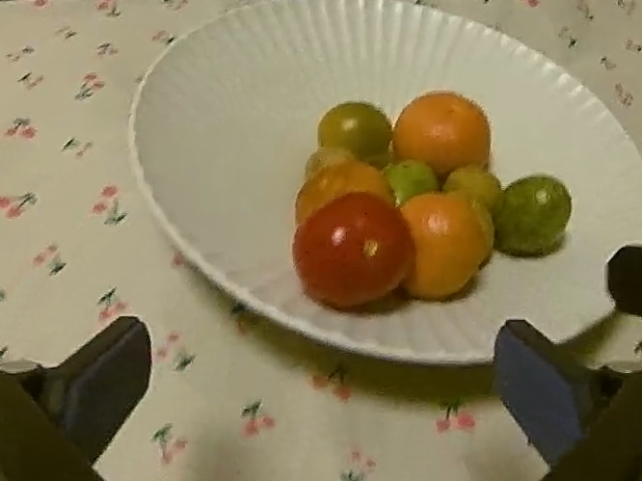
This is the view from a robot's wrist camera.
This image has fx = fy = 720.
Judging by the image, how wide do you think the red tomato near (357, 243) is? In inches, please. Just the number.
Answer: 1.4
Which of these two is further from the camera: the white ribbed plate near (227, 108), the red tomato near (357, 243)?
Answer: white ribbed plate
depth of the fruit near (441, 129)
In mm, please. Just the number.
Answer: 293
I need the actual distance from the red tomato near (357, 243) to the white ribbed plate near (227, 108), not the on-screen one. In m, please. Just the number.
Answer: 0.113
